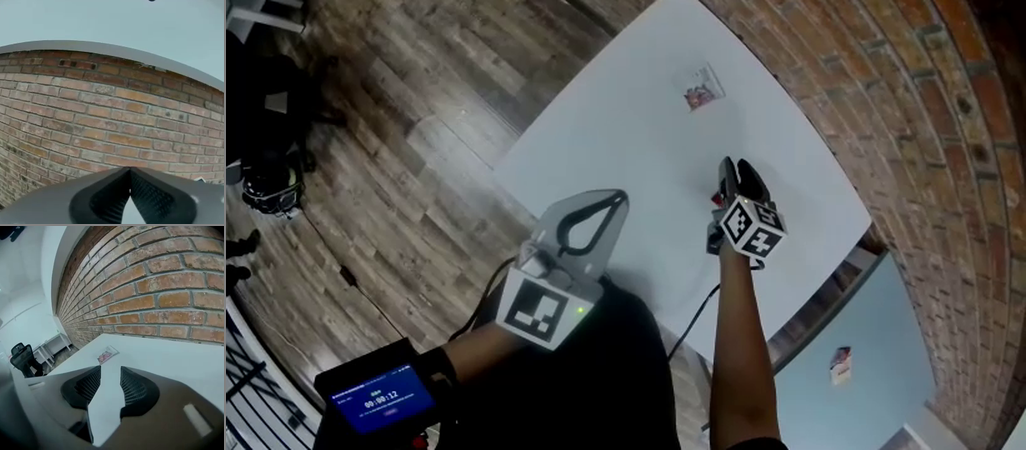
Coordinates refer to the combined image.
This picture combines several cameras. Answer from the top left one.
How far does the point at (135, 28) lie from the point of view of this shot?
A: 698 mm B: 401 mm C: 231 mm
Answer: B
How far into the scene is the brick wall at (118, 129), counting from the camera?
A: 159 mm B: 286 mm C: 512 mm
Answer: C
How far away does the point at (86, 140) sit from the point where this was shot?
A: 1027 mm B: 520 mm
Answer: B
The point at (184, 123): how much farther than the point at (83, 34)?
A: 106 mm B: 71 mm
Answer: B
whats closer to the camera the point at (174, 146) or the point at (134, 21)
A: the point at (134, 21) B: the point at (174, 146)
Answer: A
Camera distance of the point at (204, 65)?
A: 364 mm B: 590 mm
Answer: A
I want to know how far the brick wall at (118, 129) is from the point at (184, 123).
A: 767 mm B: 372 mm
Answer: B
